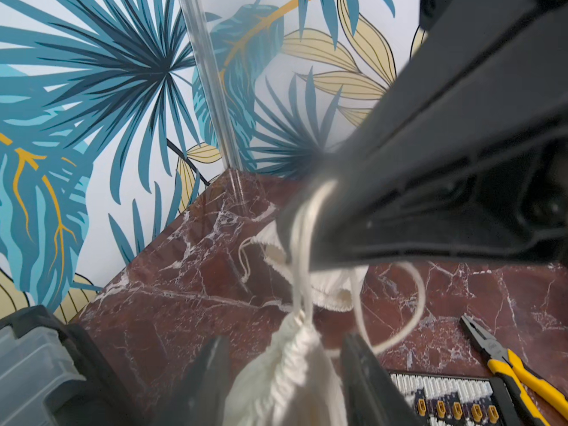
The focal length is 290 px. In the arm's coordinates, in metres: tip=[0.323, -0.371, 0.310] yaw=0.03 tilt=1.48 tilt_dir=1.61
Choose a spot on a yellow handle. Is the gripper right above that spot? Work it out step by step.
Yellow handle: pixel (556, 403)
Going straight down, the gripper lands at: (284, 352)
Gap right in the picture ~ 0.257 m
Gap up in the picture ~ 0.088 m (measured in the arm's xy plane; from this camera angle, the point appears below the landing spot)
Picture right, in the arm's axes = (cos(yaw), sin(yaw)) = (cos(0.03), sin(0.03)) = (1.000, 0.030)
Picture up, in the arm's axes = (-sin(yaw), cos(yaw)) = (-0.030, 1.000)
Move = gap right * picture right + gap up * picture up = 0.257 * (1.000, 0.030) + 0.088 * (-0.030, 1.000) = (0.254, 0.096) m
New position = tip + move = (0.323, -0.371) + (0.254, 0.096) = (0.577, -0.275) m
Length of the move = sqrt(0.254**2 + 0.096**2) = 0.272 m
Lined up (within 0.02 m)? 0.272 >= 0.02, so no
